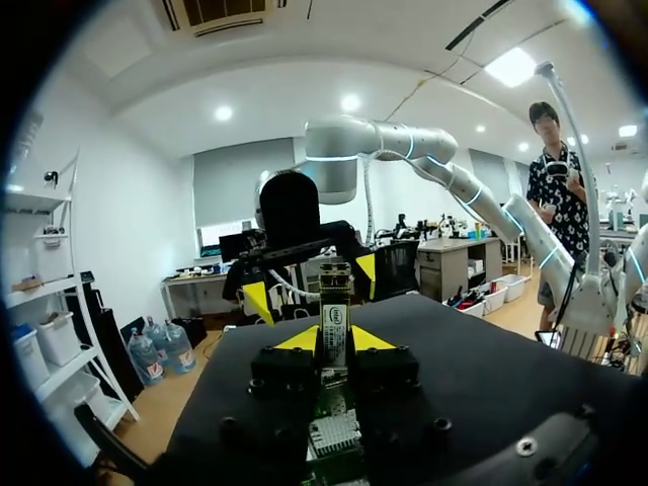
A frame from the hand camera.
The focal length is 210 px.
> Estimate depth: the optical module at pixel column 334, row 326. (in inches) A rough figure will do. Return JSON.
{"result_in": 4}
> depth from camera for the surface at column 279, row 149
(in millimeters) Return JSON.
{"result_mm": 2990}
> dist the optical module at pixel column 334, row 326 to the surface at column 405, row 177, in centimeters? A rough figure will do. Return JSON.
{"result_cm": 367}
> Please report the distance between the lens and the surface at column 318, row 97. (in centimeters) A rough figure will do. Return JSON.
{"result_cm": 197}
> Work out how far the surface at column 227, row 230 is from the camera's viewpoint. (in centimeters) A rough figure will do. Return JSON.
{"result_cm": 301}
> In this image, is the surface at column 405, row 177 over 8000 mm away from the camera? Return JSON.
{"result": false}
